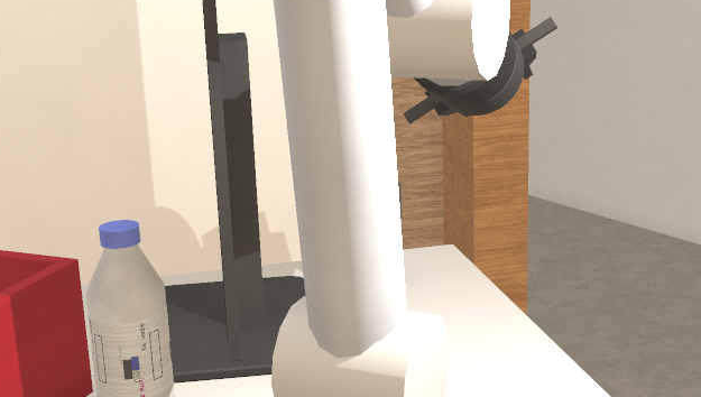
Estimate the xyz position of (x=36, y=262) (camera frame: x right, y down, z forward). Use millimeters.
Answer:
(-259, 53, 882)

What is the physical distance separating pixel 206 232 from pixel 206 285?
388 mm

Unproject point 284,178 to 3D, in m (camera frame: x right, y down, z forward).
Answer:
(-0.093, -0.028, 1.509)

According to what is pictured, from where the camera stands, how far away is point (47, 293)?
0.85 m

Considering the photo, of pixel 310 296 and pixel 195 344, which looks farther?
pixel 195 344

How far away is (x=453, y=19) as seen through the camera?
25.34 inches

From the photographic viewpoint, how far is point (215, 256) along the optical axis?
1.52 meters

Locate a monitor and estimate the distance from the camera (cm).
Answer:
(205, 299), 108.3 cm

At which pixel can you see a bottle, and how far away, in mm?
[130,340], 801 mm

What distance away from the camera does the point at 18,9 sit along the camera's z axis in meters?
1.37

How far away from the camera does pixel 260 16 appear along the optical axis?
1.44 m

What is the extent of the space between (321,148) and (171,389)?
1.070ft

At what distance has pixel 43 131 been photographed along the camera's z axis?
4.647 feet

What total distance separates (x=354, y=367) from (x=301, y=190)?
112mm

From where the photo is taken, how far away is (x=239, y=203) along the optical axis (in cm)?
97.2

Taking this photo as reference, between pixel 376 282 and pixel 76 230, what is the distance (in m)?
0.92

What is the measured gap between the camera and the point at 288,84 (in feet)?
1.95
